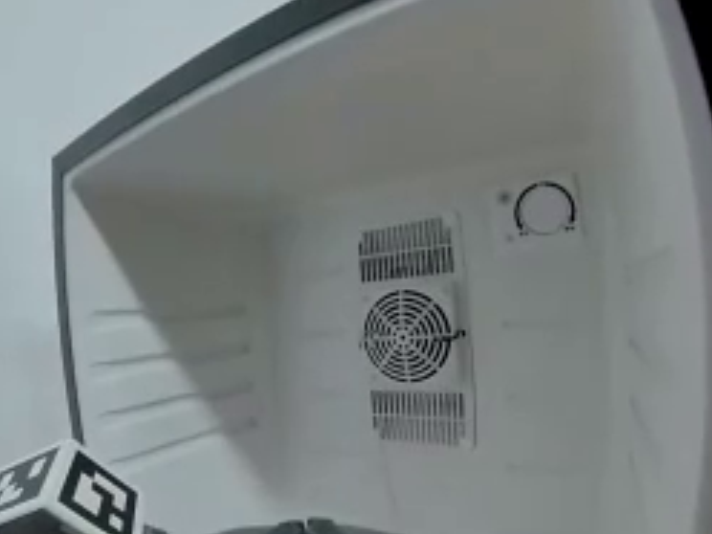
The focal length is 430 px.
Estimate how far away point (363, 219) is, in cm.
37.1
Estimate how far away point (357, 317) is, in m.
0.380
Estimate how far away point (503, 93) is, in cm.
19.7
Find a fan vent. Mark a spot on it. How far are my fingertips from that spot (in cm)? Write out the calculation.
Where the fingertips would meet: at (286, 504), depth ≈ 10.7 cm
Fan vent: at (409, 334), depth ≈ 35.3 cm
Ahead = object depth - fingertip depth = 35.3 - 10.7 = 24.6 cm
Right of the fingertips ≈ 8.6 cm
Down from the fingertips ≈ -2.5 cm
Total distance = sqrt(ahead^2 + right^2 + down^2) = sqrt(24.6^2 + 8.6^2 + (-2.5)^2) = 26.2 cm
